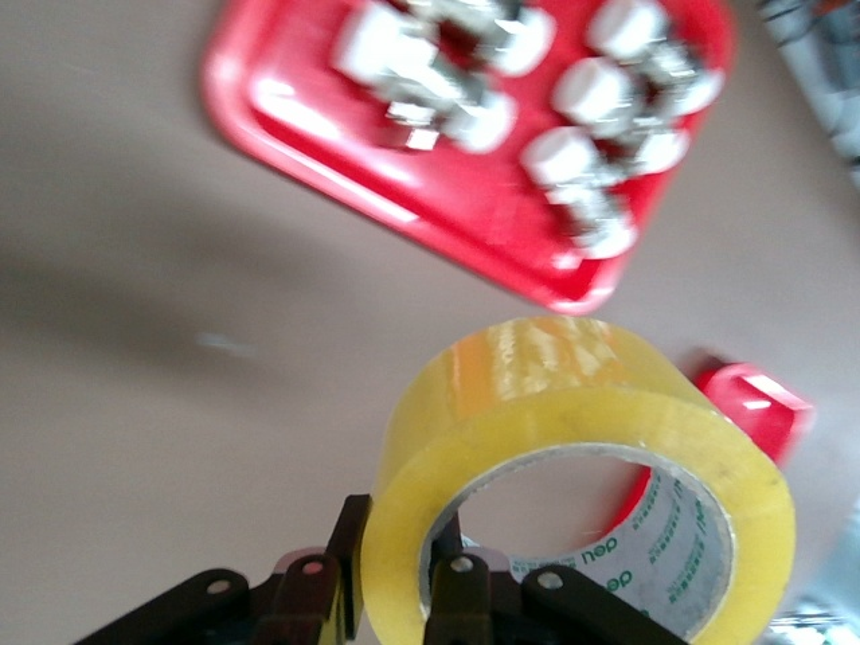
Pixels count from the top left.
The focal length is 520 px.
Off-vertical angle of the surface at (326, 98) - 88°
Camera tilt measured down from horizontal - 55°
